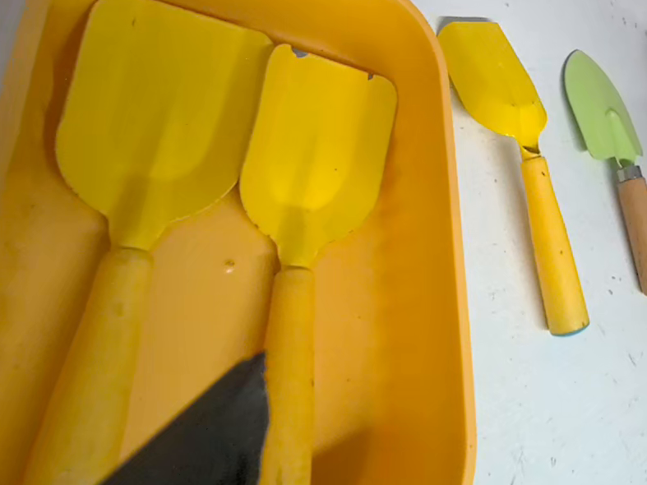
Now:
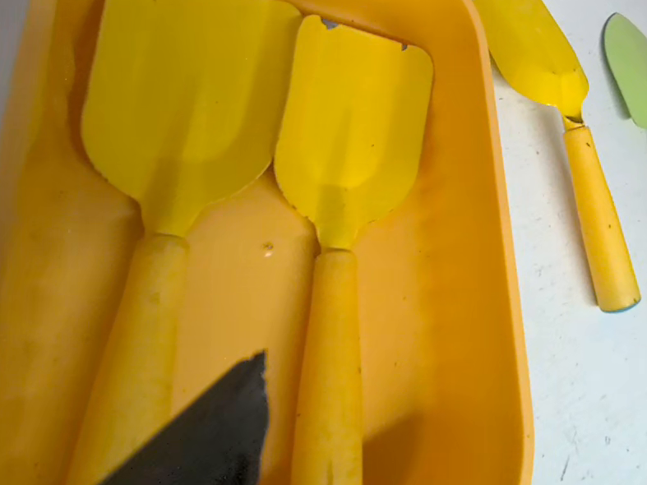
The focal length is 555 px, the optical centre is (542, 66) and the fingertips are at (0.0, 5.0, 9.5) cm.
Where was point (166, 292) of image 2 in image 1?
[129, 303]
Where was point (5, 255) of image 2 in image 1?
out of view
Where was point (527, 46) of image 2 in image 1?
[489, 79]
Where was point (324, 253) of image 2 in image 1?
[283, 271]
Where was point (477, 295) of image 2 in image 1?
[428, 313]
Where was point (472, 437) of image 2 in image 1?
[418, 452]
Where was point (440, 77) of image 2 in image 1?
[403, 106]
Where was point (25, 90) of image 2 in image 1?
[6, 107]
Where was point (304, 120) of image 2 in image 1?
[271, 143]
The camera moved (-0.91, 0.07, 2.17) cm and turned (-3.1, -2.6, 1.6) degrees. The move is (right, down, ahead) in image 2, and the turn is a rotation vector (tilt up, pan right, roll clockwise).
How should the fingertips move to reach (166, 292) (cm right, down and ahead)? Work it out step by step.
Match in image 1: (129, 303)
Lens distortion: small
Corrected for the turn = (129, 303) rotated by (3.1, 2.6, -1.6) degrees = (181, 272)
Parallax in y = 272 − 292 = -20 px
Pixels from centre = 272 − 66 = 206 px
Depth = (focal length × move down − pixels from centre × move ahead) / parallax = (555 × 0.07 − 206 × 2.17) / (-20) = (38.85 − 447.02) / (-20) = -408.17 / (-20) = 20.4 cm
Right of the camera ≈ -13.8 cm
Down from the camera ≈ 7.8 cm
From the fingertips = (right, down, depth) − fingertips = (-13.8, 7.8, 20.4) − (0.0, 5.0, 9.5) = (-13.8, 2.8, 10.9) cm
Would the fingertips close on that exact spot? no
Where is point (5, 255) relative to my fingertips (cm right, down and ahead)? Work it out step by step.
Match in image 1: out of view, so can't triangulate
Estimated depth ≈ 14.3 cm
Right of the camera ≈ -13.9 cm
Down from the camera ≈ 4.6 cm
From the fingertips = (right, down, depth) − fingertips = (-13.9, 4.6, 14.3) − (0.0, 5.0, 9.5) = (-13.9, -0.4, 4.8) cm
Would the fingertips close on that exact spot? no
